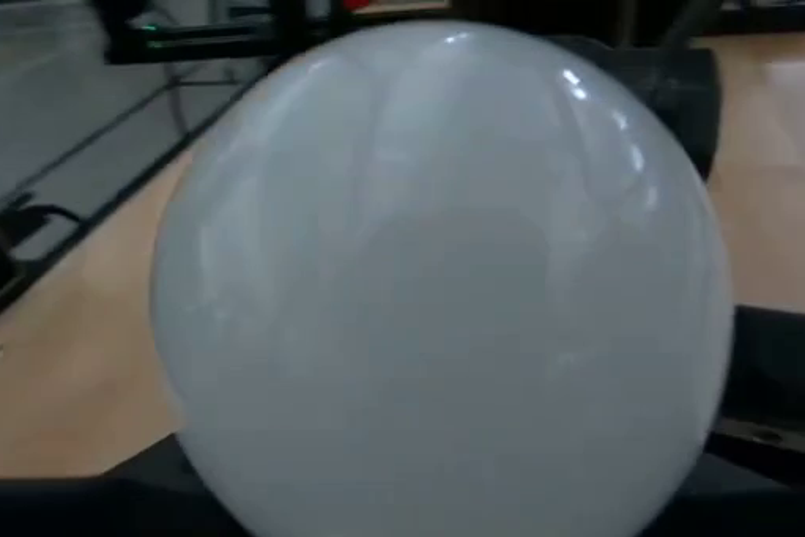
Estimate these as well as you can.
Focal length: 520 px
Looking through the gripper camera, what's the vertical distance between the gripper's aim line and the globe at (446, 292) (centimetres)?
3.6 centimetres up

